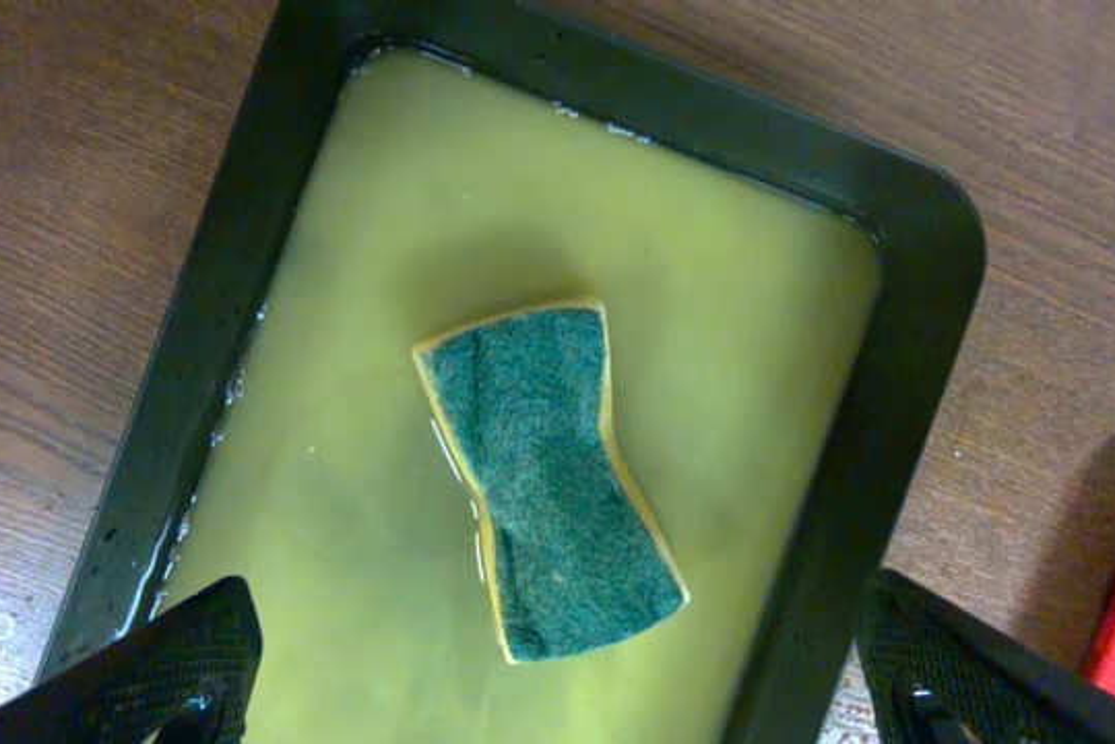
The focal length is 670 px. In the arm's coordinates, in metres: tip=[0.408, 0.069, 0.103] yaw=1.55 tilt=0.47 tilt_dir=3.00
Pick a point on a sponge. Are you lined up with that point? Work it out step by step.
Sponge: pixel (583, 577)
Where the gripper would land: (542, 509)
Gap right in the picture ≈ 0.010 m
Gap up in the picture ≈ -0.018 m
Picture right, in the arm's axes = (cos(yaw), sin(yaw)) = (cos(1.55), sin(1.55)) = (0.021, 1.000)
Picture up, in the arm's axes = (-sin(yaw), cos(yaw)) = (-1.000, 0.021)
Move = gap right × picture right + gap up × picture up = 0.010 × (0.021, 1.000) + (-0.018) × (-1.000, 0.021) = (0.018, 0.010) m
Target = tip + move = (0.408, 0.069) + (0.018, 0.010) = (0.426, 0.079) m
Distance to move = √(0.018² + 0.010²) = 0.021 m
Lined up (within 0.02 m)? 0.021 ≥ 0.02, so no
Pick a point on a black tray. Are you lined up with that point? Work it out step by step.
Black tray: pixel (583, 69)
Where the gripper would land: (542, 509)
Gap right in the picture ≈ 0.011 m
Gap up in the picture ≈ 0.120 m
Picture right, in the arm's axes = (cos(yaw), sin(yaw)) = (cos(1.55), sin(1.55)) = (0.021, 1.000)
Picture up, in the arm's axes = (-sin(yaw), cos(yaw)) = (-1.000, 0.021)
Move = gap right × picture right + gap up × picture up = 0.011 × (0.021, 1.000) + 0.120 × (-1.000, 0.021) = (-0.120, 0.014) m
Target = tip + move = (0.408, 0.069) + (-0.120, 0.014) = (0.288, 0.083) m
Distance to move = √((-0.120)² + 0.014²) = 0.121 m
Lined up (within 0.02 m)? 0.121 ≥ 0.02, so no
